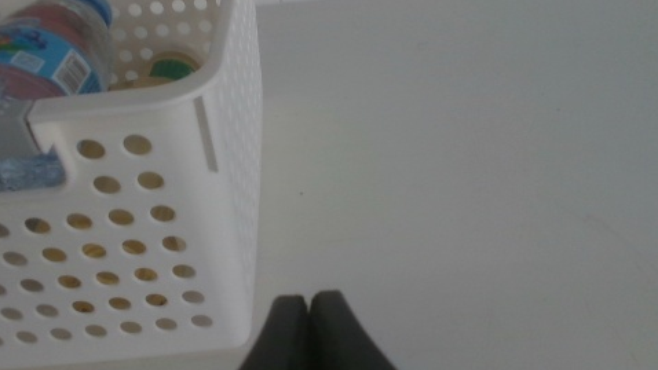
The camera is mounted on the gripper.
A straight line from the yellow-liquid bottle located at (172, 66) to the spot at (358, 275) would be 21 cm long.
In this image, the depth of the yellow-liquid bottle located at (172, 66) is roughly 43 cm.
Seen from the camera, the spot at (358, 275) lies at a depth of 32 cm.
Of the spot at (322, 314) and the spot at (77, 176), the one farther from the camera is the spot at (77, 176).
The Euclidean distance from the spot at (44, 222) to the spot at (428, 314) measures 17 cm.
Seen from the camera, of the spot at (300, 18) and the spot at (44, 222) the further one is the spot at (300, 18).
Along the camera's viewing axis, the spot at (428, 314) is 30 cm out.
